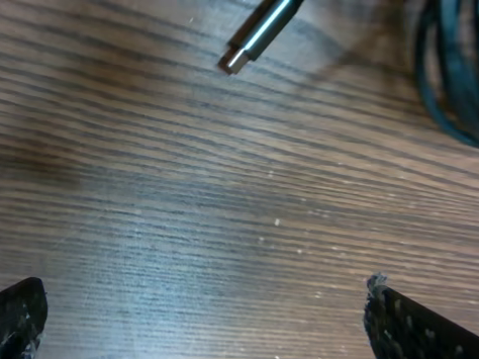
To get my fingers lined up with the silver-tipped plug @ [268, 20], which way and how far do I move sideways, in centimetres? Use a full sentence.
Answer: The sideways correction needed to align the end effector with the silver-tipped plug @ [268, 20] is 2.0 centimetres to the right.
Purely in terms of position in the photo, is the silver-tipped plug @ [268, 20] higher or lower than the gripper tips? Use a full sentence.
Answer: In the photo, the silver-tipped plug @ [268, 20] appears higher than the gripper tips.
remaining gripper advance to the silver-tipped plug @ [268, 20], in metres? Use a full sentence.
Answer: The silver-tipped plug @ [268, 20] lies ahead of the gripper tips, along the gripper axis, by 0.049 metres.
